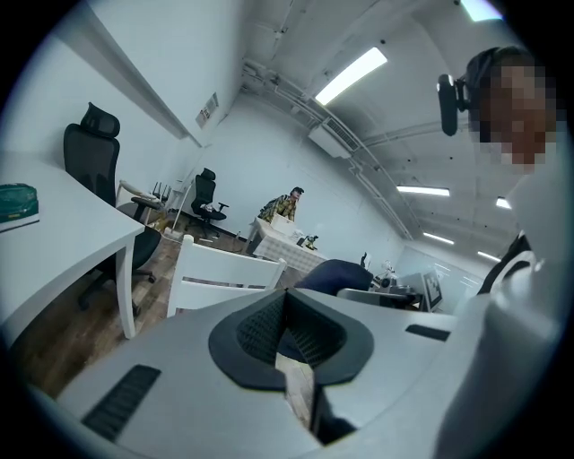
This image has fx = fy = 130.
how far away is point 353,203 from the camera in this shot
Looking through the camera, point 353,203 is about 3.69m away.
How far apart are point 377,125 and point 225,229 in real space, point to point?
The actual distance between point 377,125 and point 225,229 is close to 3.76m.
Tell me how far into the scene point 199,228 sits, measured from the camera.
The image puts point 199,228 at a depth of 2.31m.
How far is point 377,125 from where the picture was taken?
Point 377,125 has a depth from the camera of 2.01m.
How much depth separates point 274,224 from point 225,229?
Behind point 274,224, at a greater camera distance, sits point 225,229, by 0.87m.
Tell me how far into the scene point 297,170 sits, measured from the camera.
From where the picture was taken, point 297,170 is about 2.99m away.
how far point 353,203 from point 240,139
Straight-line distance, point 353,203 to point 240,139: 3.37m.
